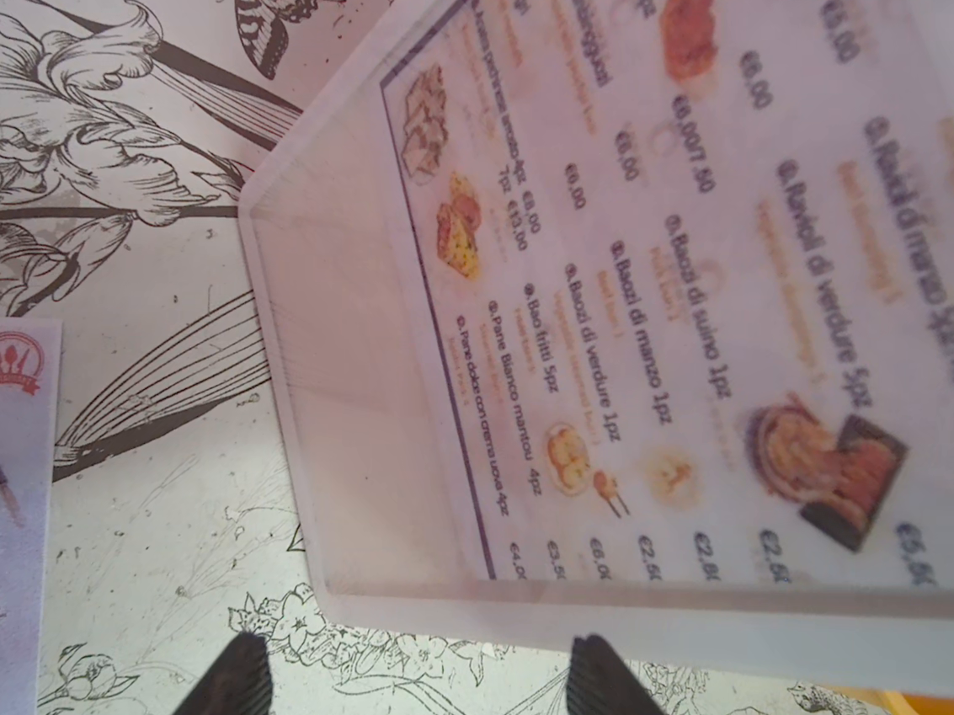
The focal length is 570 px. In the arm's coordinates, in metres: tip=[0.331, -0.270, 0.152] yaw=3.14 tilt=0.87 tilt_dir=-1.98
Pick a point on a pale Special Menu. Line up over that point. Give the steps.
Pale Special Menu: at (734, 354)
Where the gripper would land: (268, 599)
Error right in the picture: about 0.048 m
Error up in the picture: about 0.048 m
Picture right, in the arm's axes = (cos(yaw), sin(yaw)) = (cos(3.14), sin(3.14)) = (-1.000, 0.002)
Picture up, in the arm's axes = (-sin(yaw), cos(yaw)) = (-0.002, -1.000)
Move = error right * picture right + error up * picture up = 0.048 * (-1.000, 0.002) + 0.048 * (-0.002, -1.000) = (-0.048, -0.048) m
Goal = tip + move = (0.331, -0.270) + (-0.048, -0.048) = (0.283, -0.318) m
Length of the move = sqrt((-0.048)^2 + (-0.048)^2) = 0.068 m
Lined up already (within 0.02 m)? 0.068 >= 0.02, so no
